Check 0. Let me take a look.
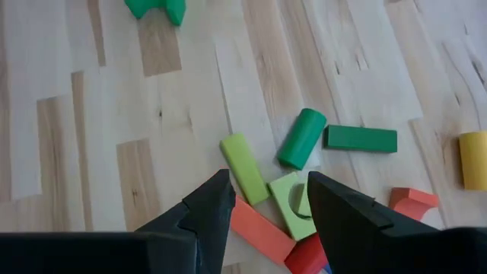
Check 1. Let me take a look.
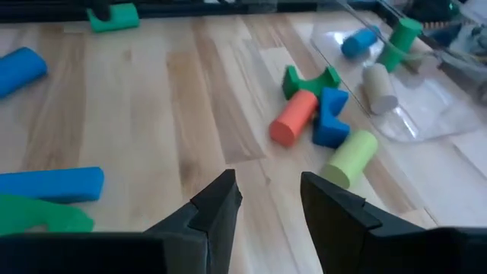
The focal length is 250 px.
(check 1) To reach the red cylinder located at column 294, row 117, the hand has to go right.
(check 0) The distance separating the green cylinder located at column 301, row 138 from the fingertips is 148 mm.
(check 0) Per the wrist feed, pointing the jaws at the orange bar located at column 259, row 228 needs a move down.
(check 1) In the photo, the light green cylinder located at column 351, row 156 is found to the right of the gripper.
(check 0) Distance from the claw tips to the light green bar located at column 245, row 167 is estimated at 150 mm.
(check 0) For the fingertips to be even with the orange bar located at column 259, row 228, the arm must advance 103 mm.
